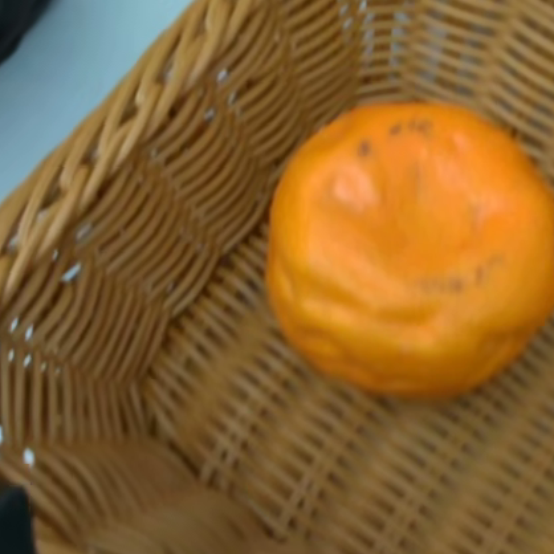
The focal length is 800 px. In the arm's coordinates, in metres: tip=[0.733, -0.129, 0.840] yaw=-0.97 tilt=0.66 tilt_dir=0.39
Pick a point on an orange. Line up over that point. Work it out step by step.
Orange: pixel (414, 249)
Spot straight below the gripper: (292, 526)
Error right in the image ≈ 0.020 m
Error up in the image ≈ 0.055 m
Image right, in the arm's axes = (cos(yaw), sin(yaw)) = (cos(-0.97), sin(-0.97)) = (0.565, -0.825)
Image up, in the arm's axes = (-sin(yaw), cos(yaw)) = (0.825, 0.565)
Move = error right × image right + error up × image up = 0.020 × (0.565, -0.825) + 0.055 × (0.825, 0.565) = (0.057, 0.015) m
Goal = tip + move = (0.733, -0.129) + (0.057, 0.015) = (0.790, -0.114) m
Distance to move = √(0.057² + 0.015²) = 0.059 m
Already lined up (within 0.02 m)? 0.059 ≥ 0.02, so no
